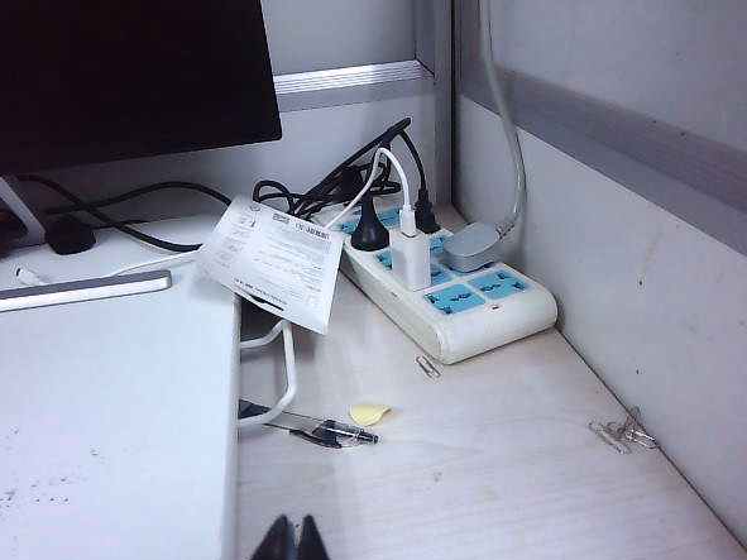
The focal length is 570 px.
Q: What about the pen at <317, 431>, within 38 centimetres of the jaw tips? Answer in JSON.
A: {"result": true}
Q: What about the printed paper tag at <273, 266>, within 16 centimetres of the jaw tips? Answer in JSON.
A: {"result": false}
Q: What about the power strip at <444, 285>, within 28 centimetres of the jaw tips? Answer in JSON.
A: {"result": false}
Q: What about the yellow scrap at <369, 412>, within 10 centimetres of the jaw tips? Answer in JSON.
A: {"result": false}
